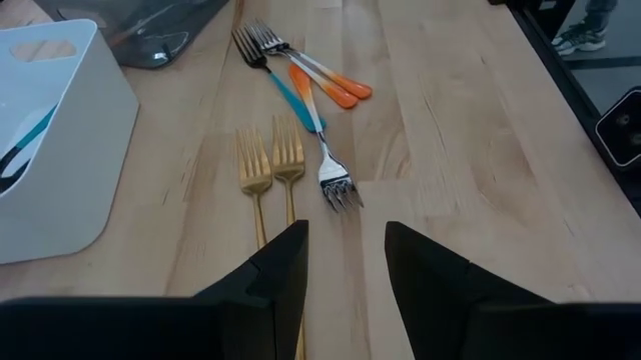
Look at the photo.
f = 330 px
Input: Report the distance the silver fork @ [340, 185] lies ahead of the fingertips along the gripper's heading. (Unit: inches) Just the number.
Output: 5.8
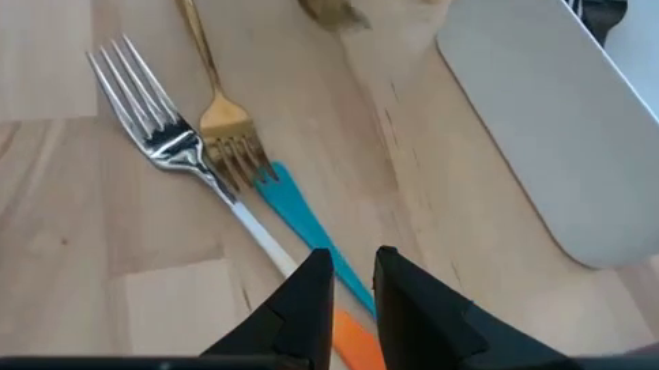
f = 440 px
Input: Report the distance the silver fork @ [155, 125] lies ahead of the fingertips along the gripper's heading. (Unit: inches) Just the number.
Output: 4.2
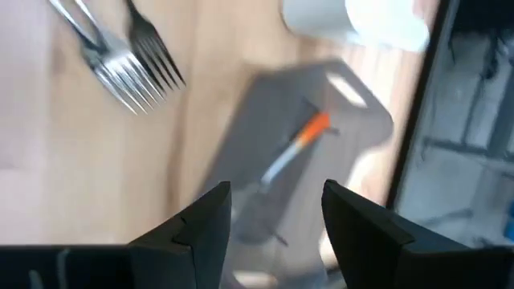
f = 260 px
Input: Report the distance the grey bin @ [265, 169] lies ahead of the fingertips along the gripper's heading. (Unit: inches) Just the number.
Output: 6.4
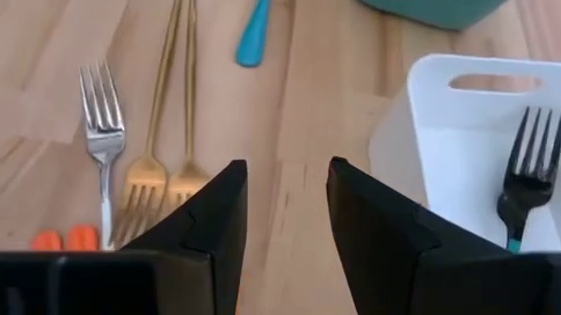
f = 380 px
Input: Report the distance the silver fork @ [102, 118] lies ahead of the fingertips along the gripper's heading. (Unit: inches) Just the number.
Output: 5.7
